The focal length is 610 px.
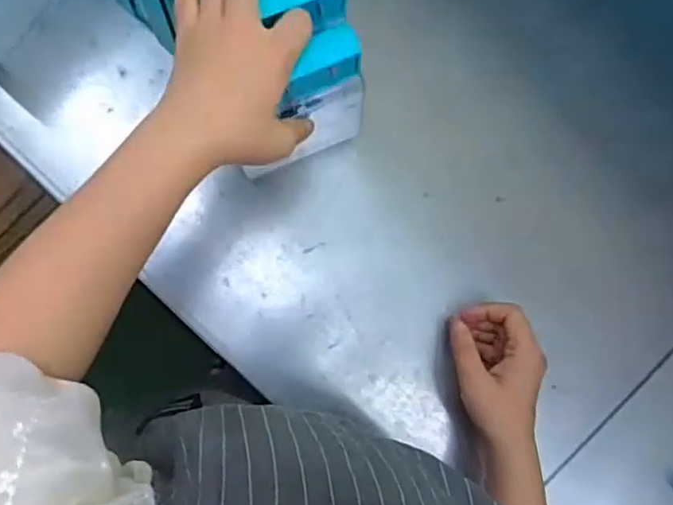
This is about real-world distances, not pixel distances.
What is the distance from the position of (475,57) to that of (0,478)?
1.966ft

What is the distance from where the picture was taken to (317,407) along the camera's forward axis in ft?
1.61

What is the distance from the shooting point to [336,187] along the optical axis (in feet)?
1.65

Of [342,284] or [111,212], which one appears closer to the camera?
[111,212]

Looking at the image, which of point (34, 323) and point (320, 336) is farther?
point (320, 336)

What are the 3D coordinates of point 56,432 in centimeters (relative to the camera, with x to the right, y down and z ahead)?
(-10.5, 6.7, 21.4)

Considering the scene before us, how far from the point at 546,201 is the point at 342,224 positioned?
0.25m

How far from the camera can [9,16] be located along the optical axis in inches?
19.39

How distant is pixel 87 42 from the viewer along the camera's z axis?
0.50 metres

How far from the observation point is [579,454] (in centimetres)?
50.8

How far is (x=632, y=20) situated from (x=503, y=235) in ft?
0.71

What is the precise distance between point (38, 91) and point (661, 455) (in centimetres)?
58.7

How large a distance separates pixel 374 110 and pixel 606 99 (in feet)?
0.73

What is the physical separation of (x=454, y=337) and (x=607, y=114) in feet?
0.93

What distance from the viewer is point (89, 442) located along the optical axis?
22.5 cm

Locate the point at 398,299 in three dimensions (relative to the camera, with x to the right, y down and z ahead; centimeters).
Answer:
(5.0, 4.1, 50.1)

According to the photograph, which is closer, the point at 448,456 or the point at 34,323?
the point at 34,323

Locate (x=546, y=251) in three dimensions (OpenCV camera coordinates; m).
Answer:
(0.208, 0.004, 0.629)

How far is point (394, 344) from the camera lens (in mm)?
498

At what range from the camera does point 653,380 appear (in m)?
0.51

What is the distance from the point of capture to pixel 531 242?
2.105 feet
